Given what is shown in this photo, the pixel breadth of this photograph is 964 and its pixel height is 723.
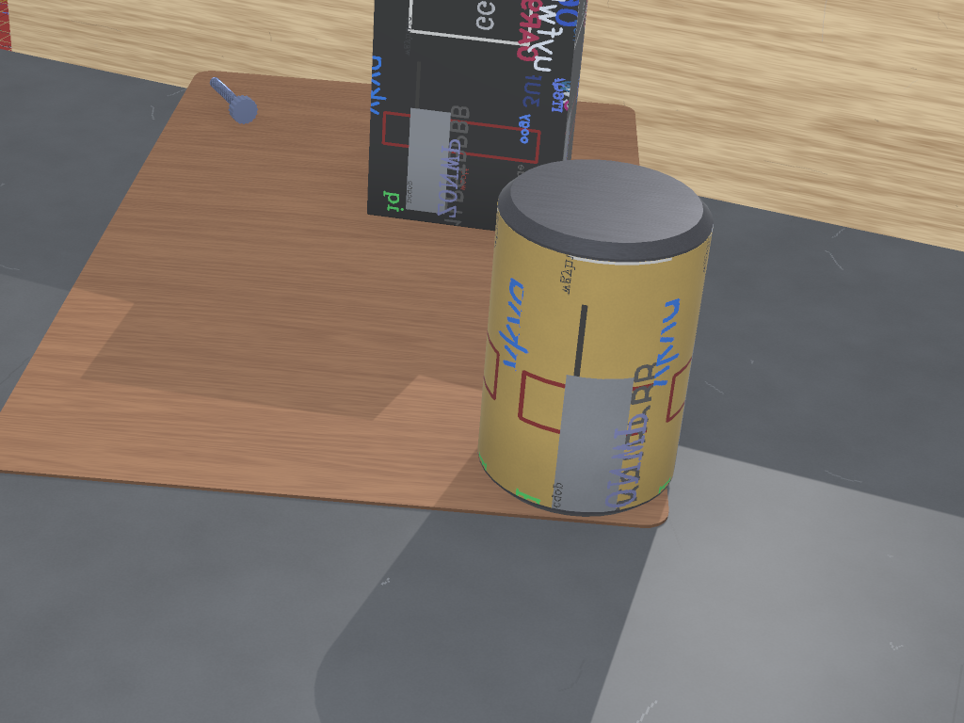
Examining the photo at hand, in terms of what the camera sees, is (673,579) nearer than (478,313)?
Yes

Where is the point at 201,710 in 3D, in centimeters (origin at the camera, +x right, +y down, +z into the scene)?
(-8.4, 10.4, 47.7)

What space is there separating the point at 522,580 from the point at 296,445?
0.110 m

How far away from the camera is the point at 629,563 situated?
1.811 ft

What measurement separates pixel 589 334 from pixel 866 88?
631 millimetres

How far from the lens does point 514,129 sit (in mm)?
736

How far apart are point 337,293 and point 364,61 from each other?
1.804 ft

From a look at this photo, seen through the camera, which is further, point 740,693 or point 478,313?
point 478,313

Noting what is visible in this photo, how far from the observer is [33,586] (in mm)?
520

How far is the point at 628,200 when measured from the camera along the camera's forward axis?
54.3cm

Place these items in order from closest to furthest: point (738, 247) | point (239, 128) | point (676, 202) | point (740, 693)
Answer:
point (740, 693)
point (676, 202)
point (738, 247)
point (239, 128)

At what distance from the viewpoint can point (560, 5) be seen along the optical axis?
70.3 centimetres

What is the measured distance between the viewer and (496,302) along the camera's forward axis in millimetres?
550

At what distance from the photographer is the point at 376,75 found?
733mm

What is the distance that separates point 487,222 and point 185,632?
313 millimetres

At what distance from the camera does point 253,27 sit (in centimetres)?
123.3

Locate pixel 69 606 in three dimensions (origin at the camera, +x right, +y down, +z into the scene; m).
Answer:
(-0.133, 0.079, 0.513)
